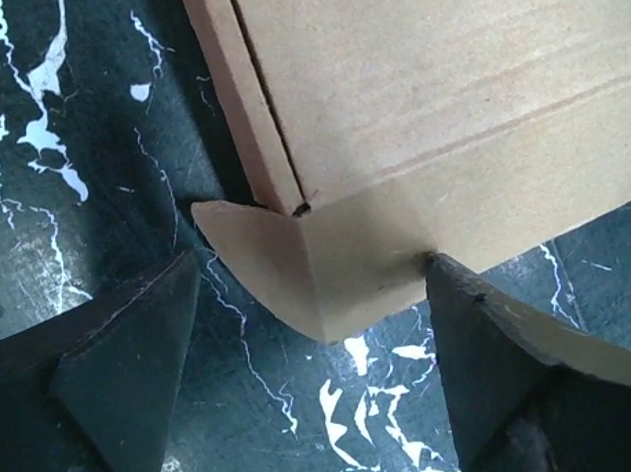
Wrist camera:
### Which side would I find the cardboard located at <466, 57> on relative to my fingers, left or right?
right

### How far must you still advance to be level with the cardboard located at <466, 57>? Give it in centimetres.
approximately 2.8 centimetres

